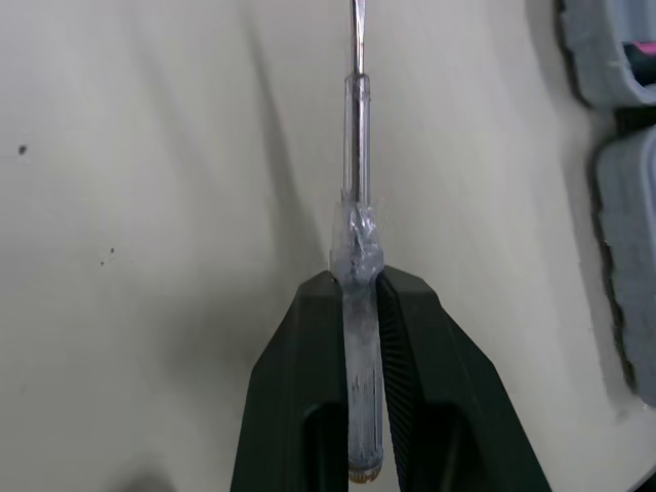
Query: Please tell me the depth of the spot at (152,31) as seen from the camera.
1: 10.2 cm
2: 7.2 cm
Result: 1
Query: Which has the larger depth value, the spot at (144,32) or the spot at (636,437)?
1: the spot at (144,32)
2: the spot at (636,437)
Result: 2
Query: Tell me how far into the scene the spot at (362,477) sits, measured from the camera.
1: 18.5 cm
2: 10.5 cm
3: 6.0 cm
4: 32.7 cm
Result: 2
Query: What's the as-the-crow-flies distance from the spot at (636,437) to the spot at (152,31)?
1: 23.5 cm
2: 75.3 cm
3: 134.7 cm
4: 42.1 cm
Result: 1
